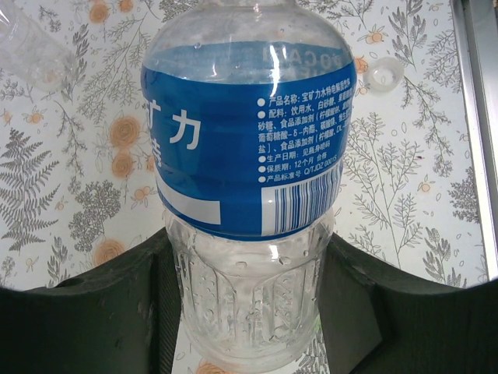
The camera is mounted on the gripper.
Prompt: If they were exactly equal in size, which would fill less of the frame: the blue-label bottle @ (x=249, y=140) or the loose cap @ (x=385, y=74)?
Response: the loose cap

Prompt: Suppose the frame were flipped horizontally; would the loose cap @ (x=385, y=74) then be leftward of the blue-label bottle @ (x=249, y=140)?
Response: yes

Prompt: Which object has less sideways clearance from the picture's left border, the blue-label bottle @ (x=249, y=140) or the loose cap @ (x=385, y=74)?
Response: the blue-label bottle

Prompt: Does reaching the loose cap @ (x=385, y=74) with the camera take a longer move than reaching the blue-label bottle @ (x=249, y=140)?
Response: yes

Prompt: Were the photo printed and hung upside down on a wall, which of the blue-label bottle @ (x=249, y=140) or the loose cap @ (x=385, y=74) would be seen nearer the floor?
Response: the loose cap

